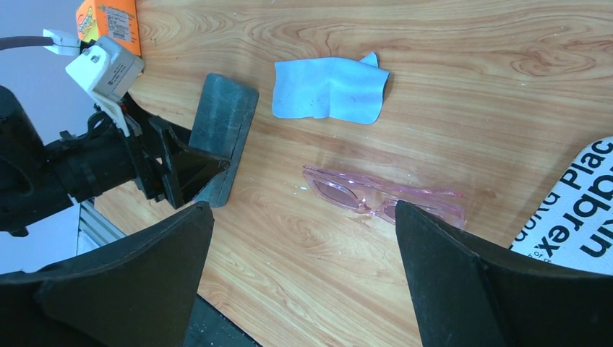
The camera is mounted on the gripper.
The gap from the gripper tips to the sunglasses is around 15.4 cm.
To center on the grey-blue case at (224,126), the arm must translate left.
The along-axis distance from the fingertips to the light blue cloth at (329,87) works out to 17.6 cm.
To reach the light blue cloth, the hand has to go right.
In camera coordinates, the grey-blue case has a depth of 36.1 cm.
